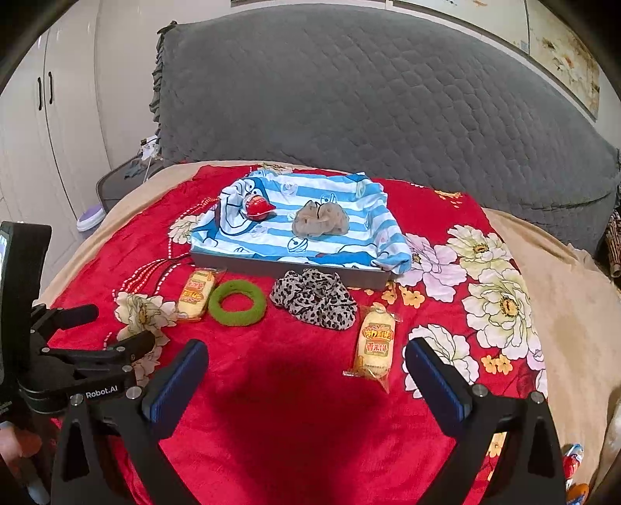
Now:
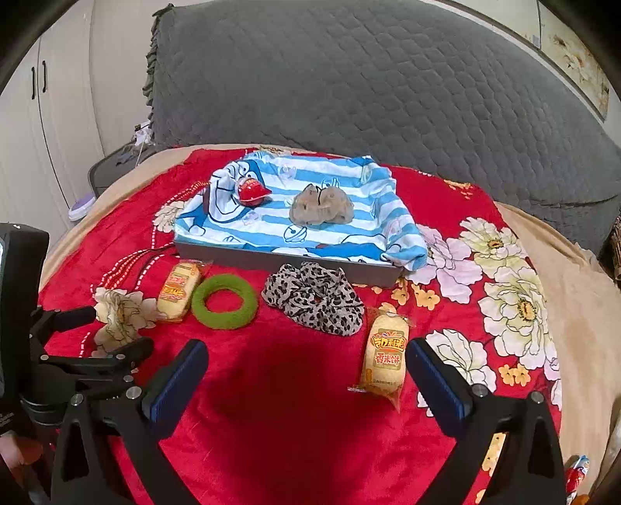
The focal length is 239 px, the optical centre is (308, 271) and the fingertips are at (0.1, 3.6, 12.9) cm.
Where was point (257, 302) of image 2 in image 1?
[265, 303]
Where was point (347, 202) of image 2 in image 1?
[343, 216]
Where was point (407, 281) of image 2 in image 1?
[395, 283]
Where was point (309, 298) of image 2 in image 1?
[310, 298]
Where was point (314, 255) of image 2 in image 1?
[314, 263]
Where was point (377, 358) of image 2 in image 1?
[367, 347]
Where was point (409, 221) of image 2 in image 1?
[396, 231]
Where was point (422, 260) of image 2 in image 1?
[407, 264]
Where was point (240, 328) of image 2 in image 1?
[251, 324]
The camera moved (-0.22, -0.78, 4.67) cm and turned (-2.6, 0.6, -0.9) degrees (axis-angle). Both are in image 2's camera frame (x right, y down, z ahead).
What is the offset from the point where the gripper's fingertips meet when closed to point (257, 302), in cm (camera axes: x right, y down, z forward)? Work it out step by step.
Match in image 1: (265, 303)
Lens distortion: small
Corrected for the turn = (265, 303) rotated by (2.6, -0.6, 0.9) degrees = (262, 291)
Disparity in y = 291 - 302 = -11 px
Pixels from centre = 291 - 271 = 20 px
Depth = (focal length * move down - pixels from centre * move ahead) / disparity = (239 * (-0.78) - 20 * 4.67) / (-11) = (-186.42 - 93.4) / (-11) = -279.82 / (-11) = 25.4 cm
Right of the camera: about -5.6 cm
Down from the camera: about 3.4 cm
From the fingertips = (right, down, depth) - fingertips = (-5.6, 3.4, 25.4) - (0.1, 3.6, 12.9) = (-5.7, -0.2, 12.5) cm
Would closing now pinch that exact spot? no
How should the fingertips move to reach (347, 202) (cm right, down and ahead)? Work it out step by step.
Match in image 1: (343, 216)
Lens distortion: small
Corrected for the turn = (343, 216) rotated by (2.6, -0.6, 0.9) degrees = (342, 205)
Disparity in x = 342 - 347 = -5 px, too small to triangulate
Estimated depth: about 33.0 cm
Right of the camera: about 5.5 cm
Down from the camera: about -9.9 cm
From the fingertips = (right, down, depth) - fingertips = (5.5, -9.9, 33.0) - (0.1, 3.6, 12.9) = (5.4, -13.5, 20.1) cm
Would closing now pinch that exact spot? no
